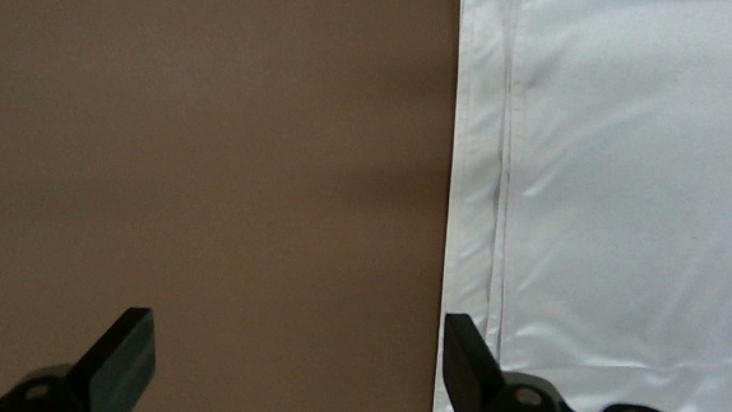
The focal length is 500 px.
TCP approach distance the cloth at [591, 240] = 10.2 in
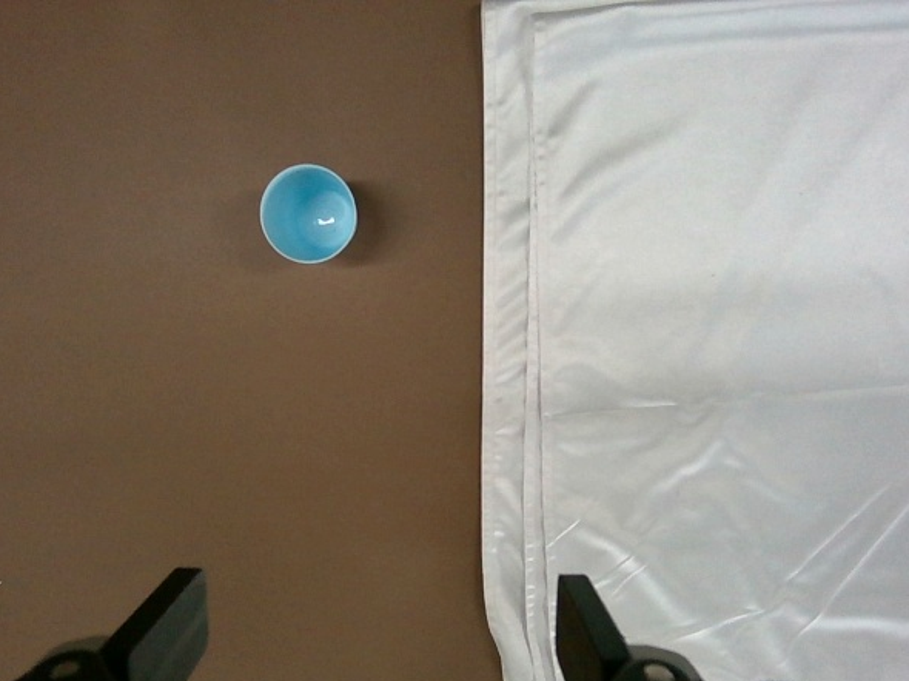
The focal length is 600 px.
TCP approach distance the blue cup at [308, 211] = 15.4 in
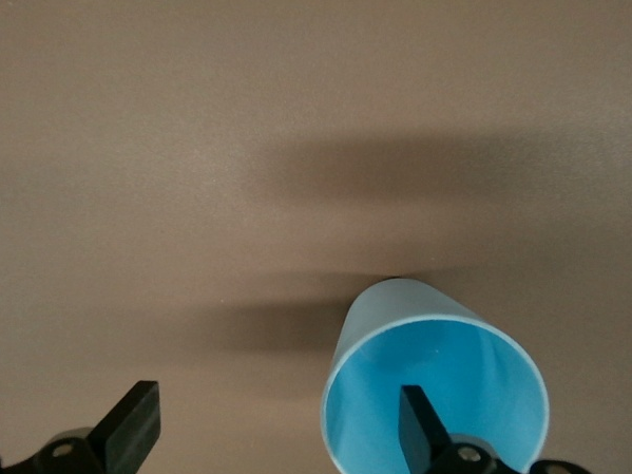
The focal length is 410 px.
TCP approach distance the blue cup at [406, 335] = 2.3 in
